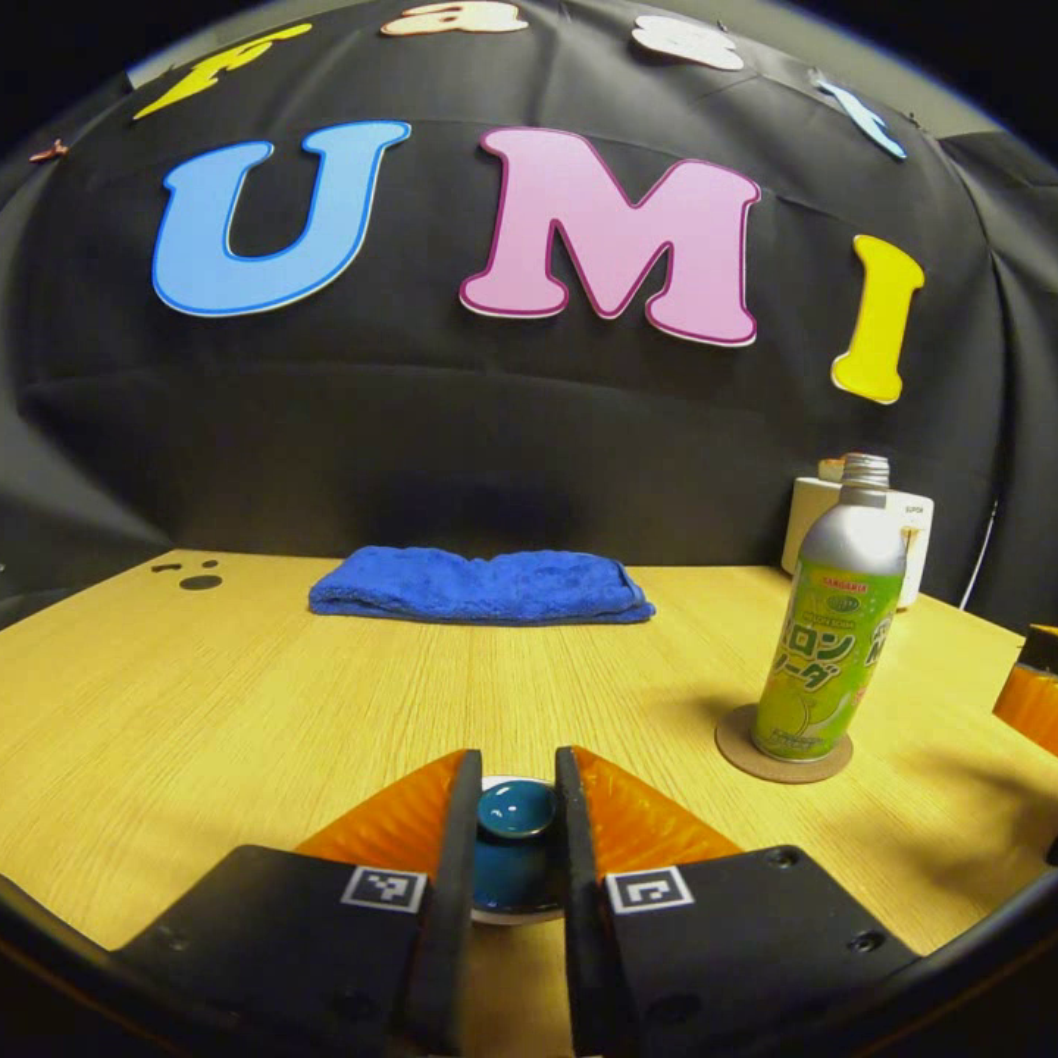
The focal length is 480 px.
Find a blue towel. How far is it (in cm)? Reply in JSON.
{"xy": [394, 582], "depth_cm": 48.5}
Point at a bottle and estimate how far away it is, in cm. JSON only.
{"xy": [851, 556], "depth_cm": 18.9}
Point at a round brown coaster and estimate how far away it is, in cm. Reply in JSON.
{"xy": [739, 751], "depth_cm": 23.5}
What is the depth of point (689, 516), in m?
0.647
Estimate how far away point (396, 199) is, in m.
0.413
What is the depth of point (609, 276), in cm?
49.2
